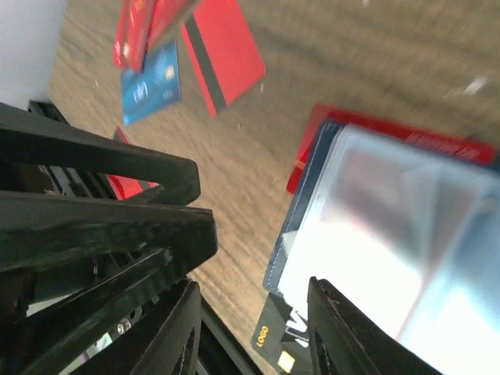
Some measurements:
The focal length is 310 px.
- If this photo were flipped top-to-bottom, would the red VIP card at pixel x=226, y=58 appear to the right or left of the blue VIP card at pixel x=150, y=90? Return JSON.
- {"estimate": "right"}
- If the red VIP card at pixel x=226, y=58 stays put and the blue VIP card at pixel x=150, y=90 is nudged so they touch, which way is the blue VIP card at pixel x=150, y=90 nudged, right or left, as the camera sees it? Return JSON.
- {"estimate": "right"}
